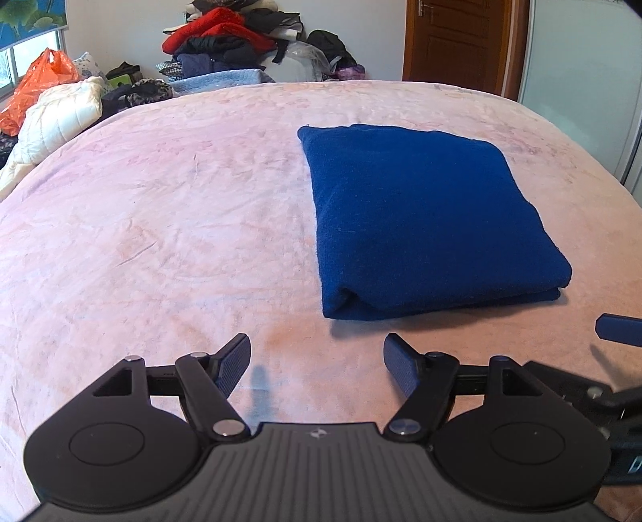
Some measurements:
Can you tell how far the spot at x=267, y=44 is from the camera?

151 cm

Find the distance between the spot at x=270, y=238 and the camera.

25 cm

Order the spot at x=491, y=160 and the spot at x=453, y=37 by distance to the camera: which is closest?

the spot at x=491, y=160

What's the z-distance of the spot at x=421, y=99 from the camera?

55 cm

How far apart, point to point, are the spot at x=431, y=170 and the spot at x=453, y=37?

244 cm

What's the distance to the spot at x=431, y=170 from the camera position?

24 cm

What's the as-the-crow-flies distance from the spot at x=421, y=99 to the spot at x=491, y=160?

38 cm

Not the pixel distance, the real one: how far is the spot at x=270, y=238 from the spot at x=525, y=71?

153 cm

